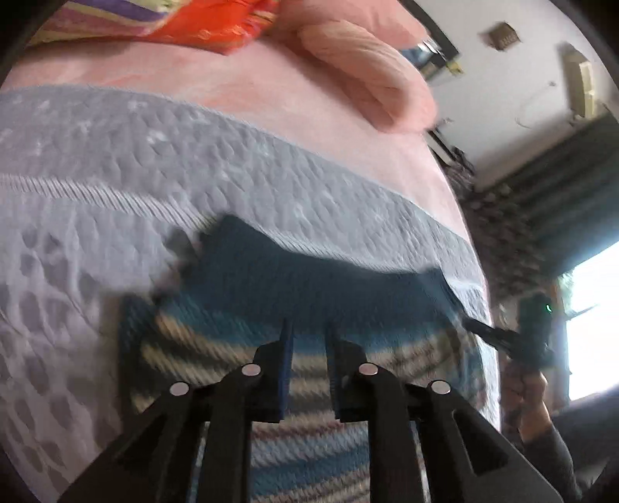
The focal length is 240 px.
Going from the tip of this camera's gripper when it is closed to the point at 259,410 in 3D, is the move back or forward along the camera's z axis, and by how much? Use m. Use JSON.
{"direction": "back", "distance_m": 0.068}

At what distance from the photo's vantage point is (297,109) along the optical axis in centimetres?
37.1

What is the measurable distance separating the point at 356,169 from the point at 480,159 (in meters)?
2.720

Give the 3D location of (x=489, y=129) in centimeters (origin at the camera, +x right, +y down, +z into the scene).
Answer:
(186.0, -136.4, 163.5)

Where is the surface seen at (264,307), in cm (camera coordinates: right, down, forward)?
(-3.6, 3.7, 19.4)

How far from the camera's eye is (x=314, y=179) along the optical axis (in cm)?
31.6

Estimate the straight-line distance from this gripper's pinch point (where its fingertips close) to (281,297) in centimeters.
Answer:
8.1

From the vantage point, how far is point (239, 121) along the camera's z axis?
0.906ft

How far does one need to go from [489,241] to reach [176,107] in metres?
2.826

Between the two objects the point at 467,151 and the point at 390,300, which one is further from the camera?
the point at 467,151

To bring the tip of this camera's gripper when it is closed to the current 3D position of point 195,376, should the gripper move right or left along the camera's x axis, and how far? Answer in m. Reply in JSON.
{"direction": "left", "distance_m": 0.077}

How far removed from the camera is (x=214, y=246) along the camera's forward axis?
19.6 cm

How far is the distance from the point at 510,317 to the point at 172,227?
2725mm

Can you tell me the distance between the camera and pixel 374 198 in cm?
39.5

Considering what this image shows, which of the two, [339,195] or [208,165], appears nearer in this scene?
[208,165]

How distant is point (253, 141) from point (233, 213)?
120mm

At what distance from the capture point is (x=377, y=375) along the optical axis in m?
0.071

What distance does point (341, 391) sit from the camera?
71 mm

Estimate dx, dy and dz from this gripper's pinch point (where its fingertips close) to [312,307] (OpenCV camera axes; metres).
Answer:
(0.004, 0.007, 0.092)

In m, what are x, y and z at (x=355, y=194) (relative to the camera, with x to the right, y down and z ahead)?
(0.074, -0.106, 0.363)

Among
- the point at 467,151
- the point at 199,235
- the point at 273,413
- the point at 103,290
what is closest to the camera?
the point at 273,413

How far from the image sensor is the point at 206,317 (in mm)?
164

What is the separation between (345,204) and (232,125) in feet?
0.634

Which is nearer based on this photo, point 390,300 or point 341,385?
point 341,385

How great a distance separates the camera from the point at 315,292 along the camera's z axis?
0.761 ft

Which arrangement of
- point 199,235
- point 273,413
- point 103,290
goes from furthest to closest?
1. point 199,235
2. point 103,290
3. point 273,413

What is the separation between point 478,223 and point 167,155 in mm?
2895
